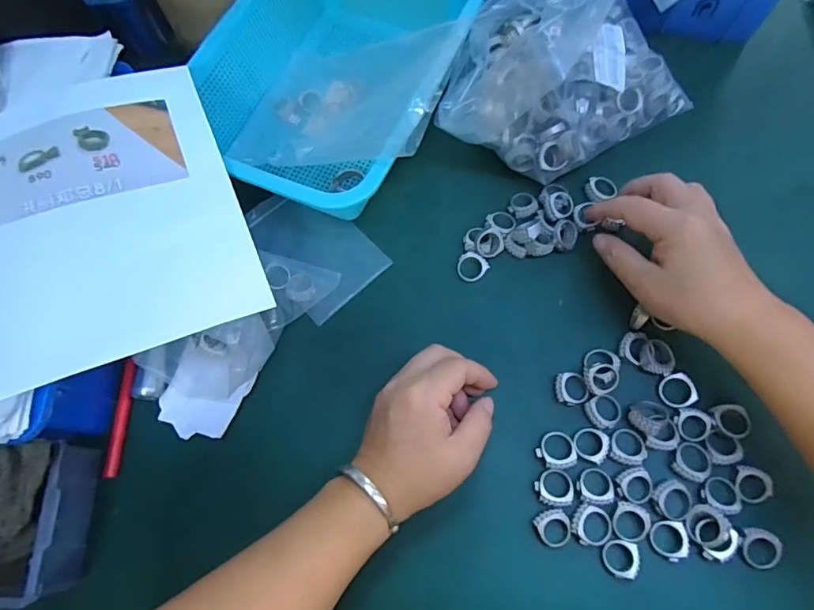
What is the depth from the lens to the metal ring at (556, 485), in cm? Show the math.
Edges: (534, 488), (574, 488)
Actual size parallel to the image plane: about 2.7 cm
Size in pixels = 574 - 534 = 40 px
Focal length: about 490 px
Distance = focal length * actual size / size in pixels = 490 * 2.7 / 40 = 33.1 cm
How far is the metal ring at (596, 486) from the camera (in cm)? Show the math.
Edges: (595, 467), (595, 505)
Actual size parallel to the image plane: about 2.5 cm
Size in pixels = 505 - 467 = 38 px
Distance = focal length * actual size / size in pixels = 490 * 2.5 / 38 = 32.2 cm
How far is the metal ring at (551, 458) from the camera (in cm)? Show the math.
Edges: (535, 450), (576, 450)
Actual size parallel to the image plane: about 2.9 cm
Size in pixels = 576 - 535 = 41 px
Distance = focal length * actual size / size in pixels = 490 * 2.9 / 41 = 34.7 cm
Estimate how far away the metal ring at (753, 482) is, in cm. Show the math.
Edges: (733, 484), (773, 484)
Actual size parallel to the image plane: about 2.6 cm
Size in pixels = 773 - 733 = 40 px
Distance = focal length * actual size / size in pixels = 490 * 2.6 / 40 = 31.9 cm
